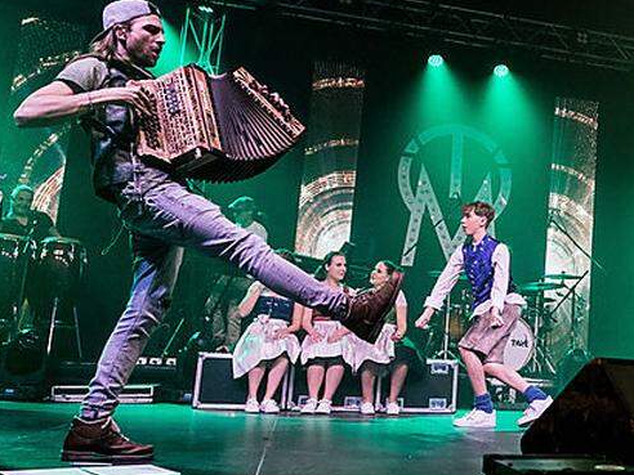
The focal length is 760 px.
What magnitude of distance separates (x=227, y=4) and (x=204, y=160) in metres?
7.40

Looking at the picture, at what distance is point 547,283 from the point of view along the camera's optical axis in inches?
423

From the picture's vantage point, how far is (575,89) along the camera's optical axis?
39.2ft

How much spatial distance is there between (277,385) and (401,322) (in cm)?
130

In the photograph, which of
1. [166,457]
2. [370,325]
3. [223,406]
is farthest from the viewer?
[223,406]

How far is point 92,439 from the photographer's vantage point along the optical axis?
3.76m

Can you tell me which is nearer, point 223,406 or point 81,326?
point 223,406

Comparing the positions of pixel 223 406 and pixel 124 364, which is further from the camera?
pixel 223 406

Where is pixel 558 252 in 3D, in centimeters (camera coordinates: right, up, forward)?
(384, -26, 1166)

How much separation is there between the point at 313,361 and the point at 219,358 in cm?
105

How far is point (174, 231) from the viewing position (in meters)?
3.53

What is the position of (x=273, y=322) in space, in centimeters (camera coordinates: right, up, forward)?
(-36, -81, 772)

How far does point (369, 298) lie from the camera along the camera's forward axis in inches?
131

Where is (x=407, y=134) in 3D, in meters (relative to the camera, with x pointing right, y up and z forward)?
(1.44, 1.61, 11.78)

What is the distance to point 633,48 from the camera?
11.0m

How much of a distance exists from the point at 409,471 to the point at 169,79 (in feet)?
7.01

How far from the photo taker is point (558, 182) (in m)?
11.8

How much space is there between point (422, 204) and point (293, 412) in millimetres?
5170

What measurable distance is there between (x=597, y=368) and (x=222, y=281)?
7.57 m

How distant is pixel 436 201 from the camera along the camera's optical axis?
11625 millimetres

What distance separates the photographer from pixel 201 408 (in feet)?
25.2

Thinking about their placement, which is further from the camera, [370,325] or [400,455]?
[400,455]

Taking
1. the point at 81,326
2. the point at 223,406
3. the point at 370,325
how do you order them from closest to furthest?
the point at 370,325
the point at 223,406
the point at 81,326
